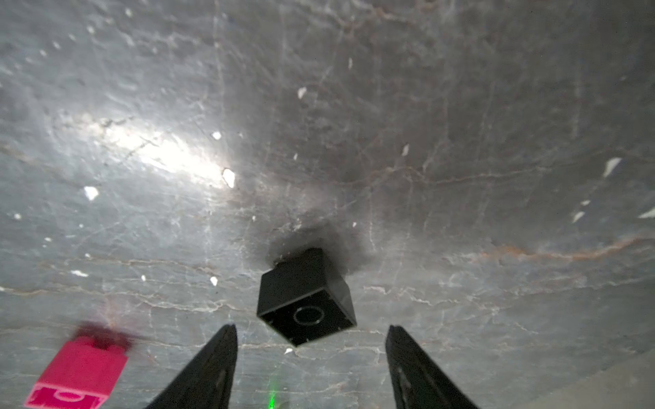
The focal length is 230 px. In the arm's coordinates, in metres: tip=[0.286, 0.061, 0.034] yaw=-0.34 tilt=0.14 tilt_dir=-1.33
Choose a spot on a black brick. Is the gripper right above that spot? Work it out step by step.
Black brick: at (307, 297)
Going straight down, the gripper lands at: (315, 320)
Error right in the picture ≈ -0.004 m
Error up in the picture ≈ 0.010 m
Picture right, in the arm's axes = (cos(yaw), sin(yaw)) = (cos(-0.34), sin(-0.34)) = (0.943, -0.333)
Picture up, in the arm's axes = (-sin(yaw), cos(yaw)) = (0.333, 0.943)
Move = error right · picture right + error up · picture up = -0.004 · (0.943, -0.333) + 0.010 · (0.333, 0.943) = (0.000, 0.011) m
Goal = tip + move = (0.286, 0.061) + (0.000, 0.011) = (0.286, 0.072) m
Distance to move = √(0.000² + 0.011²) = 0.011 m
Lined up (within 0.02 m)? 0.011 < 0.02, so yes
